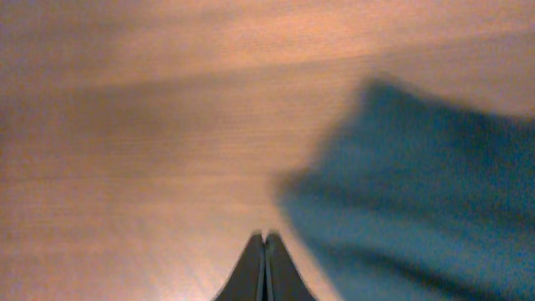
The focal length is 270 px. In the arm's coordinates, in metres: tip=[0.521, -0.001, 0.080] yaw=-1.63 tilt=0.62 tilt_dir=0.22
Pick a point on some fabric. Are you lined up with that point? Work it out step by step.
Fabric: at (410, 207)
Going straight down, the gripper lands at: (292, 219)
Offset right in the picture ≈ 0.074 m
Offset up in the picture ≈ 0.009 m
Picture right, in the arm's axes = (cos(yaw), sin(yaw)) = (cos(-1.63), sin(-1.63)) = (-0.059, -0.998)
Picture up, in the arm's axes = (-sin(yaw), cos(yaw)) = (0.998, -0.059)
Move = offset right × picture right + offset up × picture up = 0.074 × (-0.059, -0.998) + 0.009 × (0.998, -0.059) = (0.005, -0.074) m
Target = tip + move = (0.521, -0.001) + (0.005, -0.074) = (0.526, -0.075) m
Distance to move = √(0.005² + (-0.074)²) = 0.074 m
Lined up (within 0.02 m)? 0.074 ≥ 0.02, so no
